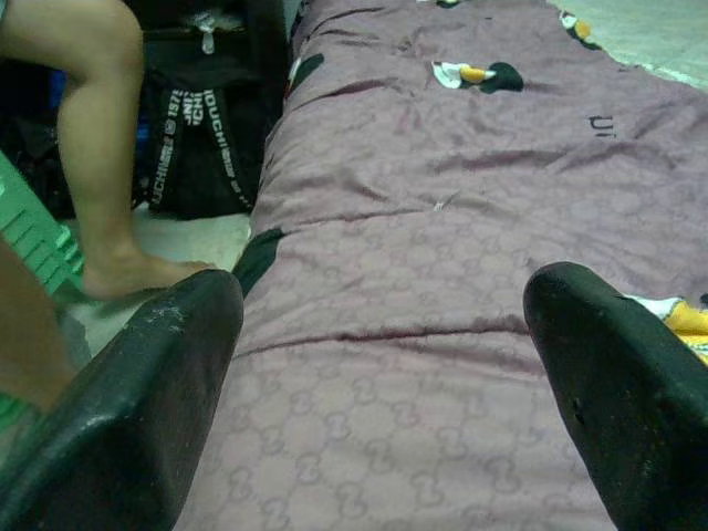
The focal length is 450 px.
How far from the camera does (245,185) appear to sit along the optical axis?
41.59 inches

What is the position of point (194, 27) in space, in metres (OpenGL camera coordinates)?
(-0.339, 0.499, -0.949)

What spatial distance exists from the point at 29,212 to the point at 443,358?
788 millimetres

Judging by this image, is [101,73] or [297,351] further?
[101,73]

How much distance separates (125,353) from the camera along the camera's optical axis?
0.063m

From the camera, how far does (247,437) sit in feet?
0.732

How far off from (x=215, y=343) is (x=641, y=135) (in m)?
0.514

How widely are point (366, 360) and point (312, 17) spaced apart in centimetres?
89.9

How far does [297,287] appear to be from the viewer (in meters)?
0.313

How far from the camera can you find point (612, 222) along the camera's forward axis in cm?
34.2

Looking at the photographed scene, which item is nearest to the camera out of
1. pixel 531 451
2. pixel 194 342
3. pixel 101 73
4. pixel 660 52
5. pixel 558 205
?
pixel 194 342

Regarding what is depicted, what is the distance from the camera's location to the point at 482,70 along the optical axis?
0.617m

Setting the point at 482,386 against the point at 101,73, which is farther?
the point at 101,73

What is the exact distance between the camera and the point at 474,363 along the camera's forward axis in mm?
242

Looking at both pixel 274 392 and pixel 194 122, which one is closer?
pixel 274 392

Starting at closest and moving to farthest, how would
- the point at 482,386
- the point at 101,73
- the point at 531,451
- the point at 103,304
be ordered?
the point at 531,451 < the point at 482,386 < the point at 101,73 < the point at 103,304

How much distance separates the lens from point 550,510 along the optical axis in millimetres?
180

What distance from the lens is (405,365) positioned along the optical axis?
24.3 cm

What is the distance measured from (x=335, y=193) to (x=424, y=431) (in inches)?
9.24

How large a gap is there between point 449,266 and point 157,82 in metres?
0.896

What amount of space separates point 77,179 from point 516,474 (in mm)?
768

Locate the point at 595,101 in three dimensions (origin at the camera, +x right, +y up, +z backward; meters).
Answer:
(0.285, 0.193, -0.532)

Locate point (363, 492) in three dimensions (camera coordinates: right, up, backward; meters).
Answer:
(0.003, -0.097, -0.192)
